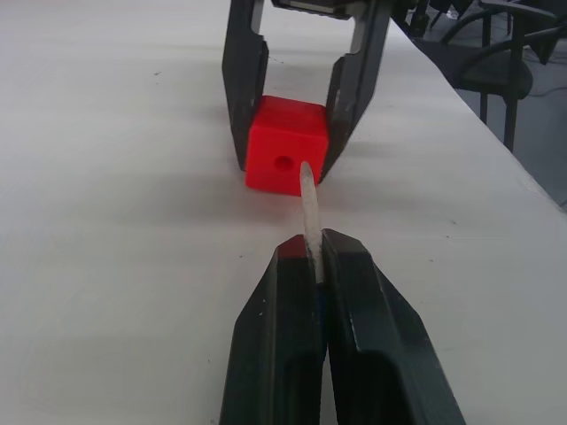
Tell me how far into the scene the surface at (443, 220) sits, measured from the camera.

~12.7 centimetres.

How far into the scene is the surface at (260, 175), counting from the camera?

~12.6 centimetres.

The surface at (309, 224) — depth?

~9.3 centimetres.

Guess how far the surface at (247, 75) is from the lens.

~12.1 centimetres.

